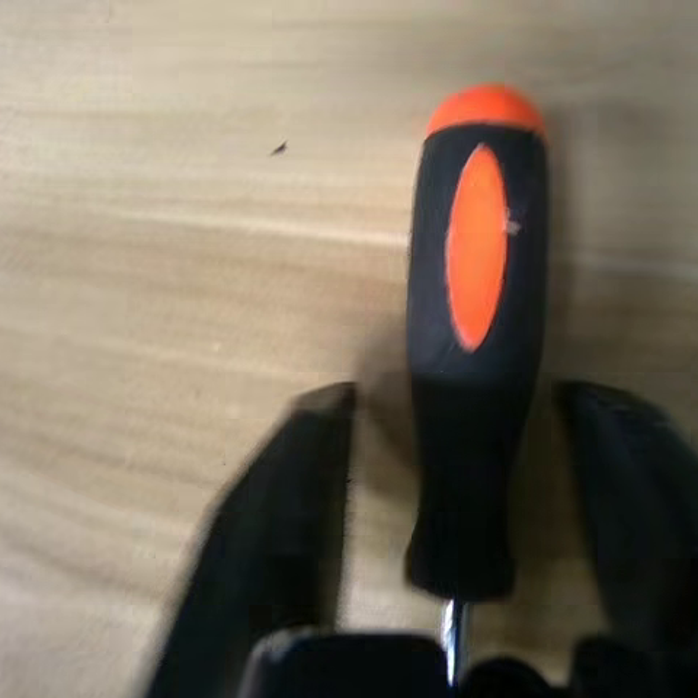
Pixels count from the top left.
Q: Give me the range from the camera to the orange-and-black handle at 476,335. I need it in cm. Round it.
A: About 10 cm.
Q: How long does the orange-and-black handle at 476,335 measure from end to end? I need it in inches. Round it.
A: About 4 in.
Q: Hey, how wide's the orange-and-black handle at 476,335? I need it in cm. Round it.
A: About 2 cm.
